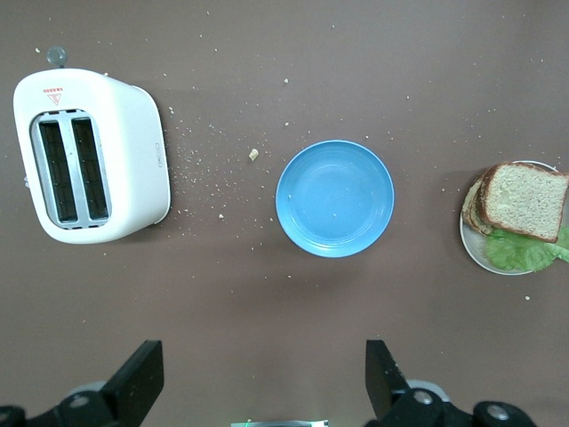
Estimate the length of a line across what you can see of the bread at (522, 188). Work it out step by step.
True span: about 10.7 cm
Edge pixels: (512, 232), (529, 164)
Span in pixels = sqrt((529 - 512)^2 + (232 - 164)^2) = 70 px
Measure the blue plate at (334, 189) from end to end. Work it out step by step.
True span: about 19.8 cm
Edge pixels: (276, 198), (394, 198)
Span in pixels = 394 - 276 = 118 px
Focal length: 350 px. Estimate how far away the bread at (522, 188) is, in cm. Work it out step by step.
Distance from the camera = focal length * true span / span in pixels = 350 * 10.7 / 70 = 53.5 cm
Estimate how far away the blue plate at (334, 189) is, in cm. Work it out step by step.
Distance from the camera = focal length * true span / span in pixels = 350 * 19.8 / 118 = 58.7 cm
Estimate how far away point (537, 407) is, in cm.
66.7
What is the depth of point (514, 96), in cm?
56.7
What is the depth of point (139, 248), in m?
0.621
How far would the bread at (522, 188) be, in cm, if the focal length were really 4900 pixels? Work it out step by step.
Distance from the camera = focal length * true span / span in pixels = 4900 * 10.7 / 70 = 749.0 cm
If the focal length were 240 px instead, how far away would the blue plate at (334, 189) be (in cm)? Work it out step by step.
Distance from the camera = focal length * true span / span in pixels = 240 * 19.8 / 118 = 40.3 cm
